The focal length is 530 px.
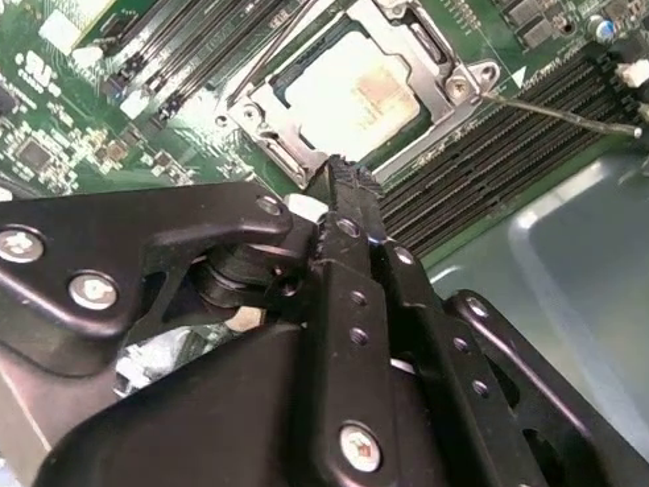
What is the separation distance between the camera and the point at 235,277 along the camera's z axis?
0.354 feet

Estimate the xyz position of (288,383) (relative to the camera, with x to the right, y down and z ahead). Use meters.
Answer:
(-0.005, 0.020, 0.076)

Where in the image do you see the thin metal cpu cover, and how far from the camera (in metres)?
(282,135), 0.212 metres

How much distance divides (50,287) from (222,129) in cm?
16.2

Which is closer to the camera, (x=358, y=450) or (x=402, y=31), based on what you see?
(x=358, y=450)

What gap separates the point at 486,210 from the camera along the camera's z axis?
239 mm

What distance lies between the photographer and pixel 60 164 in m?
0.225

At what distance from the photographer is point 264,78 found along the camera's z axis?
203 mm

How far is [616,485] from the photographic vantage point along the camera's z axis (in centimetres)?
8.5

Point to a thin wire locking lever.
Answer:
(558,114)

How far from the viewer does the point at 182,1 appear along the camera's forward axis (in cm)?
18.7

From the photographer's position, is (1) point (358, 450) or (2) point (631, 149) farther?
(2) point (631, 149)

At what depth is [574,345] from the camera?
0.594ft

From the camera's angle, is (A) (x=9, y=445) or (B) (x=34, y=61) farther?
(B) (x=34, y=61)

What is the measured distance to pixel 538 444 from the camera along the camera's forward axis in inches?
3.98

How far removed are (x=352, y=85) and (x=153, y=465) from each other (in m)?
0.170

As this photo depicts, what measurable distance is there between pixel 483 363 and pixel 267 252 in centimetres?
4.7

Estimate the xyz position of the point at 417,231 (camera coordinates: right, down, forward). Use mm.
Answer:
(43, -6, 244)

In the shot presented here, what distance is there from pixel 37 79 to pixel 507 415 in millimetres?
211

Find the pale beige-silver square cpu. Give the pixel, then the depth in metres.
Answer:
(348,94), 0.202 metres
